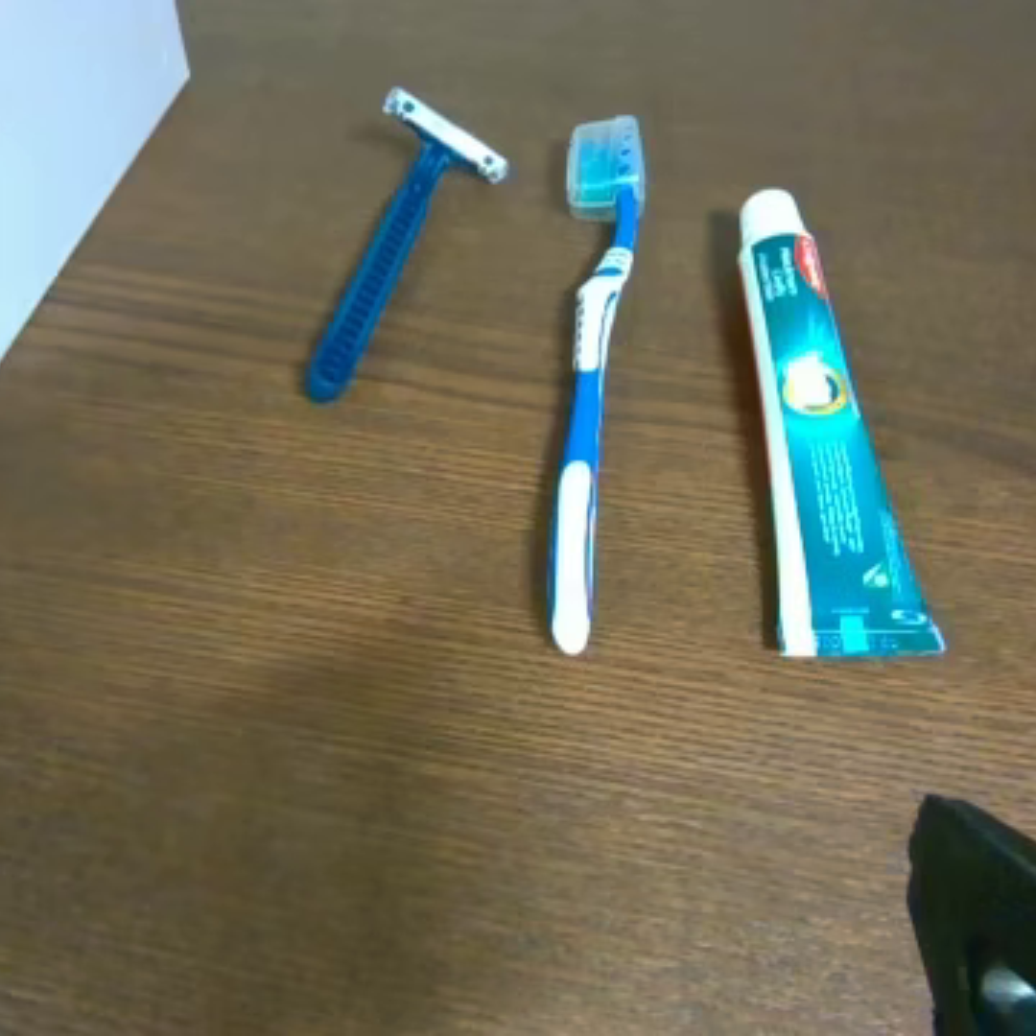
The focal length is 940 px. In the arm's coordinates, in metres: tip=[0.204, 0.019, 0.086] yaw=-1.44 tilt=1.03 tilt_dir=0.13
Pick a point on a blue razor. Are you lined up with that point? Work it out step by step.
Blue razor: pixel (447, 145)
Spot straight below the gripper: (411, 994)
Error right in the image ≈ 0.009 m
Error up in the image ≈ 0.242 m
Image right, in the arm's axes = (cos(yaw), sin(yaw)) = (cos(-1.44), sin(-1.44)) = (0.130, -0.991)
Image up, in the arm's axes = (-sin(yaw), cos(yaw)) = (0.991, 0.130)
Move = error right × image right + error up × image up = 0.009 × (0.130, -0.991) + 0.242 × (0.991, 0.130) = (0.241, 0.023) m
Goal = tip + move = (0.204, 0.019) + (0.241, 0.023) = (0.445, 0.042) m
Length of the move = √(0.241² + 0.023²) = 0.242 m
Lined up (within 0.02 m)? 0.242 ≥ 0.02, so no
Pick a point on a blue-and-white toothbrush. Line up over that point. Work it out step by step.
Blue-and-white toothbrush: pixel (608, 145)
Spot straight below the gripper: (411, 994)
Error right in the image ≈ 0.060 m
Error up in the image ≈ 0.244 m
Image right, in the arm's axes = (cos(yaw), sin(yaw)) = (cos(-1.44), sin(-1.44)) = (0.130, -0.991)
Image up, in the arm's axes = (-sin(yaw), cos(yaw)) = (0.991, 0.130)
Move = error right × image right + error up × image up = 0.060 × (0.130, -0.991) + 0.244 × (0.991, 0.130) = (0.250, -0.028) m
Goal = tip + move = (0.204, 0.019) + (0.250, -0.028) = (0.454, -0.009) m
Length of the move = √(0.250² + (-0.028)²) = 0.252 m
Lined up already (within 0.02 m)? 0.252 ≥ 0.02, so no
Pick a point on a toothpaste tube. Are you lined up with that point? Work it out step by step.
Toothpaste tube: pixel (850, 602)
Spot straight below the gripper: (411, 994)
Error right in the image ≈ 0.098 m
Error up in the image ≈ 0.079 m
Image right, in the arm's axes = (cos(yaw), sin(yaw)) = (cos(-1.44), sin(-1.44)) = (0.130, -0.991)
Image up, in the arm's axes = (-sin(yaw), cos(yaw)) = (0.991, 0.130)
Move = error right × image right + error up × image up = 0.098 × (0.130, -0.991) + 0.079 × (0.991, 0.130) = (0.091, -0.087) m
Goal = tip + move = (0.204, 0.019) + (0.091, -0.087) = (0.295, -0.068) m
Length of the move = √(0.091² + (-0.087)²) = 0.126 m
Lined up (within 0.02 m)? 0.126 ≥ 0.02, so no
